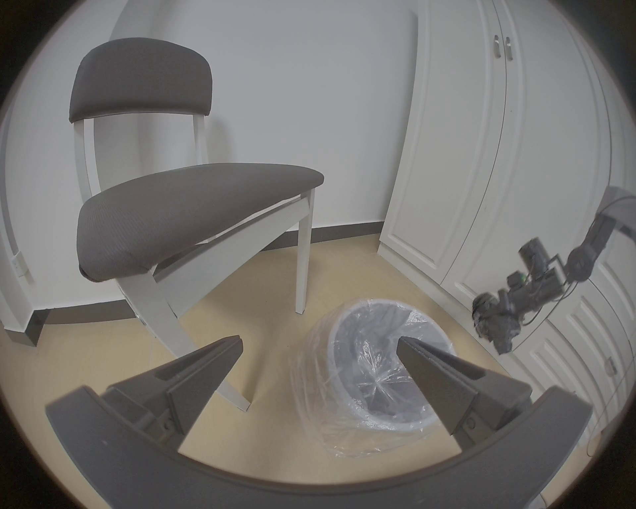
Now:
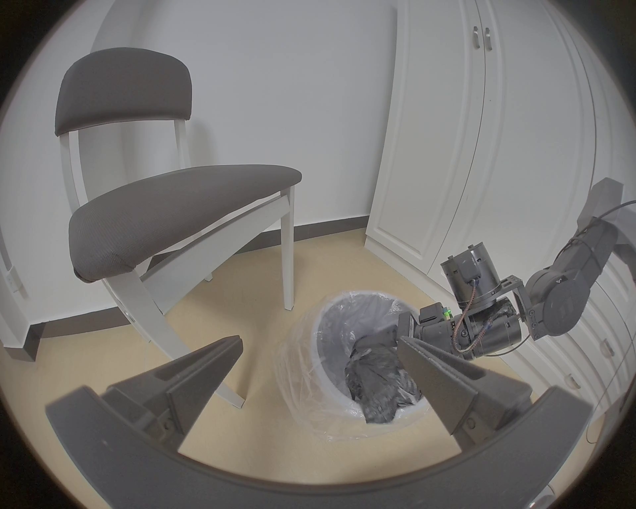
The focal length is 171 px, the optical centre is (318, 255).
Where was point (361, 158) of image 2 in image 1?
[378, 163]
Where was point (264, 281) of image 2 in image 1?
[276, 283]
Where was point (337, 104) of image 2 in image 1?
[356, 108]
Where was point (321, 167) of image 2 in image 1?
[338, 170]
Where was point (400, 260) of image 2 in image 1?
[413, 268]
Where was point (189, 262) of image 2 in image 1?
[208, 264]
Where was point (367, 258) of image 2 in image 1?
[380, 265]
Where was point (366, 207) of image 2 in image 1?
[381, 213]
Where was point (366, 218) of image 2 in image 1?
[380, 224]
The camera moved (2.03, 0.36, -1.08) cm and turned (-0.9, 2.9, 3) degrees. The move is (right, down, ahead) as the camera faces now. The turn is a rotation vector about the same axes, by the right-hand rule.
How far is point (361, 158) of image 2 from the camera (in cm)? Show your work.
Same point in image 1: (378, 163)
Lens distortion: too large to triangulate
Estimated depth ≈ 88.9 cm
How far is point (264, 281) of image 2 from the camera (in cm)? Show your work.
Same point in image 1: (276, 283)
Lens distortion: small
Without the rotation = (276, 283) rotated by (0.9, -2.9, -3) degrees = (268, 283)
Shift in x = 268 - 264 = 4 px, too small to triangulate
Estimated depth ≈ 67.3 cm
